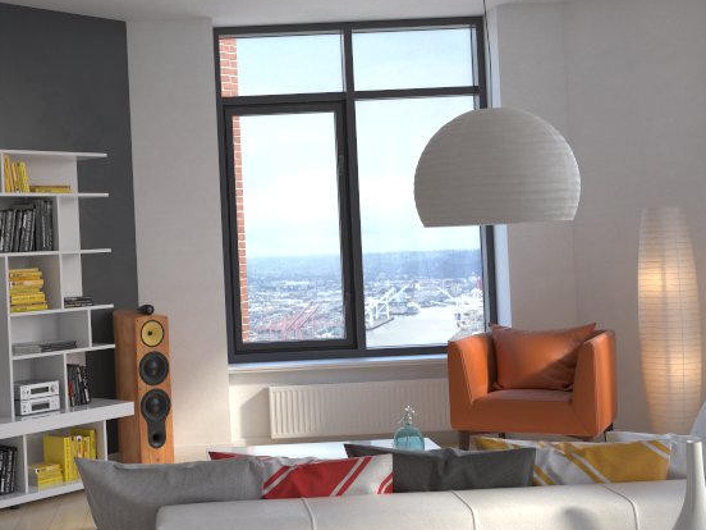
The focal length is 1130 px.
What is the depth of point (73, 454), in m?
6.89
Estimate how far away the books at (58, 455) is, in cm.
684.0
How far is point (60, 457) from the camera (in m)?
6.86
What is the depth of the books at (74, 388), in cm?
700.4
